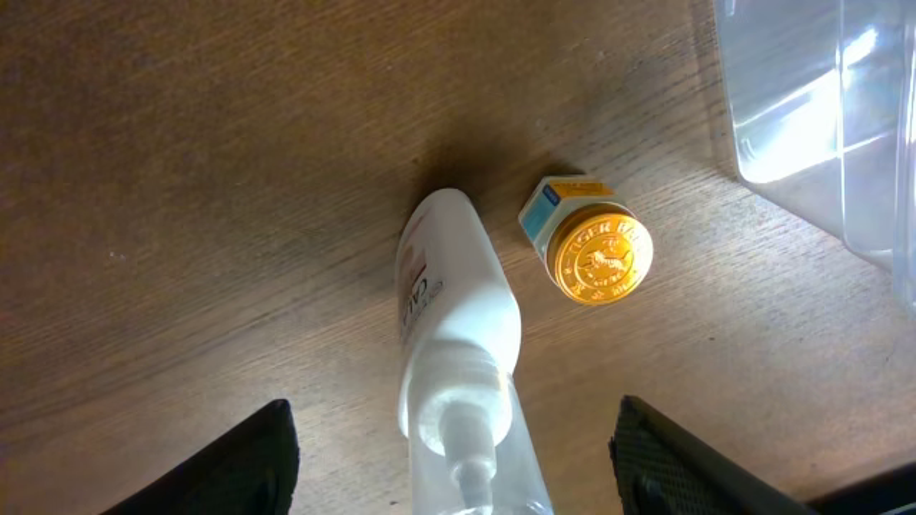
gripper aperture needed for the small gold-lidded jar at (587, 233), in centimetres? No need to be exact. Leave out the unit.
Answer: 4
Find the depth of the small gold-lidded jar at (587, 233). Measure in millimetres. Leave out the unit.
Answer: 169
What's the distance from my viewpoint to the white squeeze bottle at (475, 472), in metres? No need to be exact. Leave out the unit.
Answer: 0.10
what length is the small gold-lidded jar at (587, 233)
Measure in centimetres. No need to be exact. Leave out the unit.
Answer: 6
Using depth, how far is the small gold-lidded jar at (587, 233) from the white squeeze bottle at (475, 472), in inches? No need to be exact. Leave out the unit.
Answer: 4
